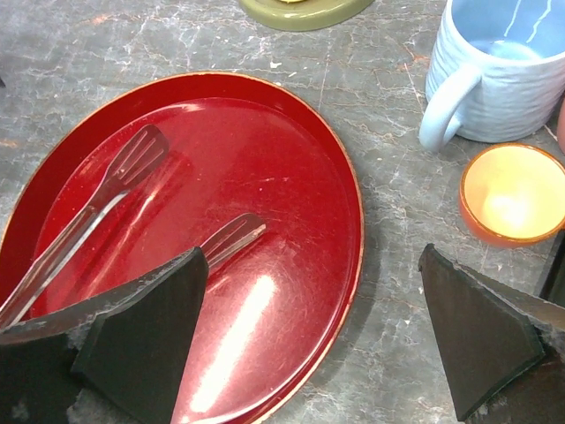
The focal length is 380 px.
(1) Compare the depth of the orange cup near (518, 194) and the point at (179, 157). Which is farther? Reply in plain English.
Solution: Of the orange cup near (518, 194) and the point at (179, 157), the one sitting further away is the point at (179, 157).
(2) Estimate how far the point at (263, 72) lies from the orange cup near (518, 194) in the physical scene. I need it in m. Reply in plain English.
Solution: The straight-line distance between the orange cup near (518, 194) and the point at (263, 72) is 0.250 m.
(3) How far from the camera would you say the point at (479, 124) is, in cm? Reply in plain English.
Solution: The point at (479, 124) sits 26.6 cm from the camera.
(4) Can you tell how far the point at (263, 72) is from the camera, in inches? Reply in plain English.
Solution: The point at (263, 72) lies at roughly 14.4 in from the camera.
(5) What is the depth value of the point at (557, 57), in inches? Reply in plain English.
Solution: Along the camera's viewing axis, the point at (557, 57) is 8.1 in out.
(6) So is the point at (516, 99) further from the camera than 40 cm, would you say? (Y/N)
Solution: N
